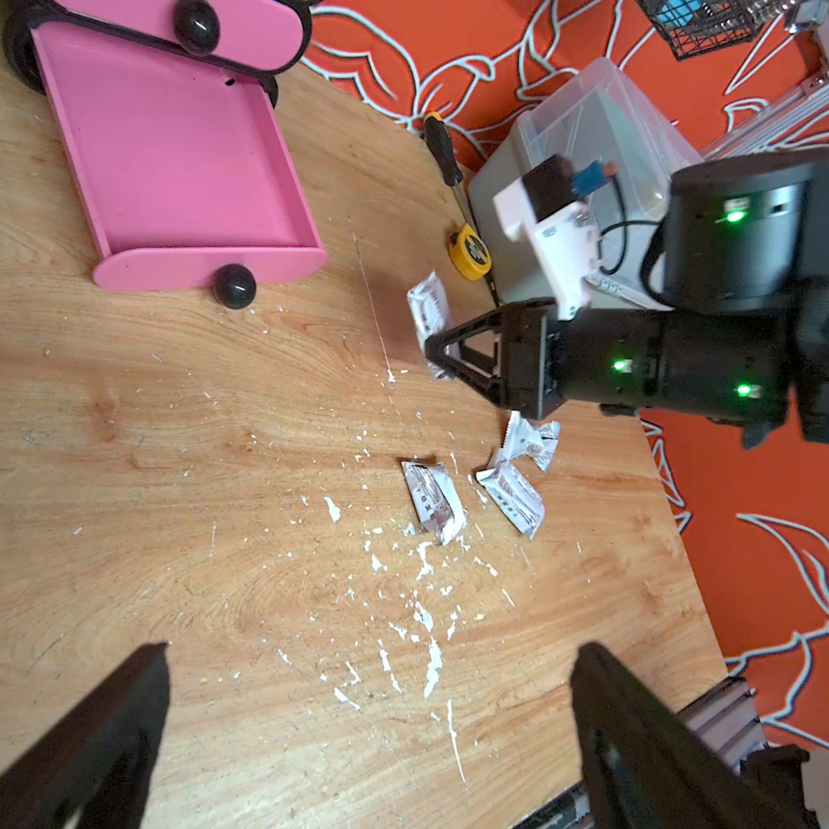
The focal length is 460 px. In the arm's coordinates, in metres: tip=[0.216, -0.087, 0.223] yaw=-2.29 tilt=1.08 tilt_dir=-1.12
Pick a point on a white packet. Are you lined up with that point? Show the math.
White packet: at (443, 516)
Spot straight below the gripper: (127, 662)
Error right in the picture ≈ 0.215 m
Error up in the picture ≈ 0.099 m
Picture right, in the arm's axes = (cos(yaw), sin(yaw)) = (cos(-2.29), sin(-2.29)) = (-0.659, -0.752)
Picture up, in the arm's axes = (-sin(yaw), cos(yaw)) = (0.752, -0.659)
Move = error right · picture right + error up · picture up = 0.215 · (-0.659, -0.752) + 0.099 · (0.752, -0.659) = (-0.067, -0.227) m
Target = tip + move = (0.216, -0.087) + (-0.067, -0.227) = (0.149, -0.314) m
Length of the move = √((-0.067)² + (-0.227)²) = 0.237 m
Lined up (within 0.02 m)? 0.237 ≥ 0.02, so no
